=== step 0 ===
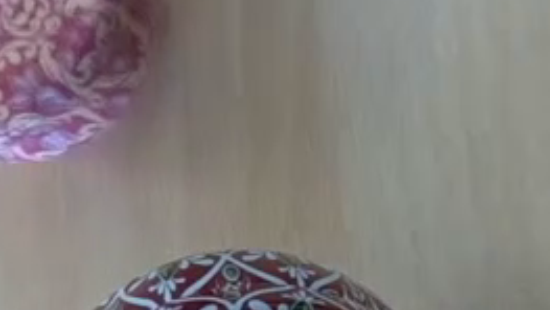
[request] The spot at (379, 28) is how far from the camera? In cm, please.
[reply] ~29.7 cm
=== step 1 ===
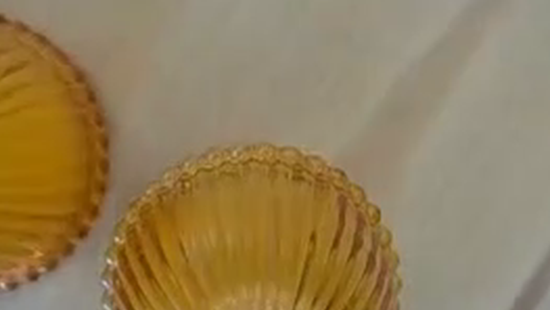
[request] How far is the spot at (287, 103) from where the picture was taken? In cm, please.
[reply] ~17.6 cm
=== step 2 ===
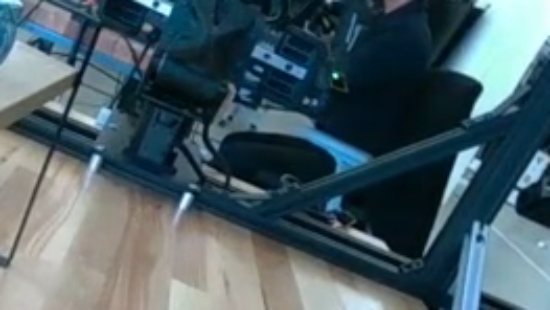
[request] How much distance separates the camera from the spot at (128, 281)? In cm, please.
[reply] ~51.8 cm
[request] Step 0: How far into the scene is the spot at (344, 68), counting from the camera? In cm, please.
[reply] ~29.7 cm
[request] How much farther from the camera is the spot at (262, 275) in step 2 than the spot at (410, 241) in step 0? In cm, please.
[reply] 38.7 cm
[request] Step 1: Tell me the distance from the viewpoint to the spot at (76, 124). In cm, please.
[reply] ~15.6 cm
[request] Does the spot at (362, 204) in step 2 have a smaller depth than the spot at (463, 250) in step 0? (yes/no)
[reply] no
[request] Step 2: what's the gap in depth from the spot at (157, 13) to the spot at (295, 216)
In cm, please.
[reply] ~28.6 cm
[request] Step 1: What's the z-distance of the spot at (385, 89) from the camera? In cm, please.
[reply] ~17.9 cm
